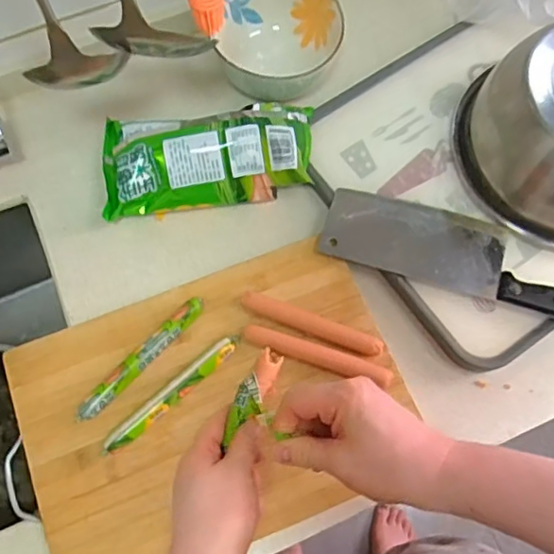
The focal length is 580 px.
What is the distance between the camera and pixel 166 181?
612 mm

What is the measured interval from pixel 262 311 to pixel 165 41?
26.7 centimetres

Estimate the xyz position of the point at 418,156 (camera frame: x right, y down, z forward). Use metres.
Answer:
(0.160, -0.136, 0.651)

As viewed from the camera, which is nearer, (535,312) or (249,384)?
(249,384)

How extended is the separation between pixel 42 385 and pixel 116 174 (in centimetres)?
23.5

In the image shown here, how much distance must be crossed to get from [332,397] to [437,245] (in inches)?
11.04

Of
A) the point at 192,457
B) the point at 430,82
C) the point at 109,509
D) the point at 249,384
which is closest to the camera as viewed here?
the point at 192,457

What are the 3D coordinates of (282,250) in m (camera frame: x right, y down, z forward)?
(0.006, -0.029, 0.616)

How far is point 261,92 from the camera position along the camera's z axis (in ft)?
2.158

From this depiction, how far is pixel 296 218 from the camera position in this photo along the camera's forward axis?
0.645m

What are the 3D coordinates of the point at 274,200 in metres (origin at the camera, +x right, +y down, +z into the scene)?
(-0.003, -0.086, 0.647)

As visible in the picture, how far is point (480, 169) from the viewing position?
618 mm

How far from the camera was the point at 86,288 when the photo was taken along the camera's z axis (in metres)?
0.611

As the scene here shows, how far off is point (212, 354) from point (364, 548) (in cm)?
92.0

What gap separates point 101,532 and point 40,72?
1.348 feet

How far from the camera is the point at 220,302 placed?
1.944 feet

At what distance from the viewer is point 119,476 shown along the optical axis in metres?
0.538

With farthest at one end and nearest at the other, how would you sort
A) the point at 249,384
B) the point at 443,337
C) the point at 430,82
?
1. the point at 430,82
2. the point at 443,337
3. the point at 249,384

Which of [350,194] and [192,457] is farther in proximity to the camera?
[350,194]

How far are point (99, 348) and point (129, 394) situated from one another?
60 millimetres

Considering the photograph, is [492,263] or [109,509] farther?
[492,263]

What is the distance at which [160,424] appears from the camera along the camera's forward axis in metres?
0.551

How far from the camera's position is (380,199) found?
0.618 metres
